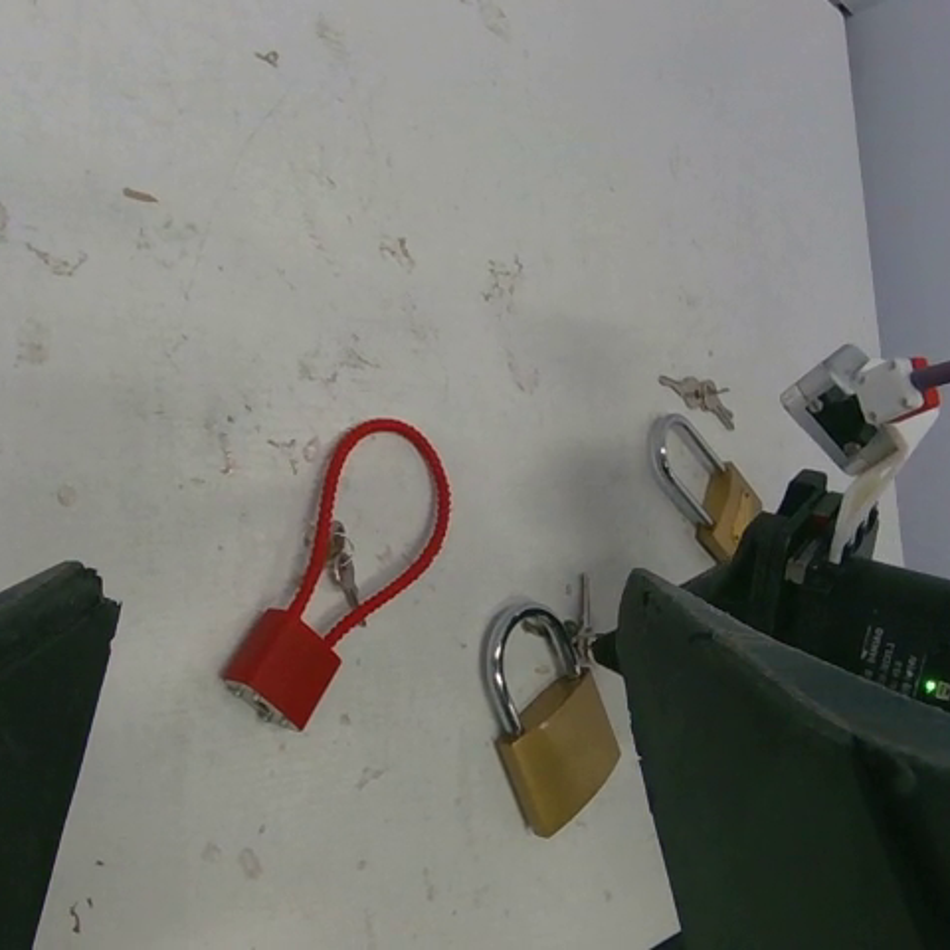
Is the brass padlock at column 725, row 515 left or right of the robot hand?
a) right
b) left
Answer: a
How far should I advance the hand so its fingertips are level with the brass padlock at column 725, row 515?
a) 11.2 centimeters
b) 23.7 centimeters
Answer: b
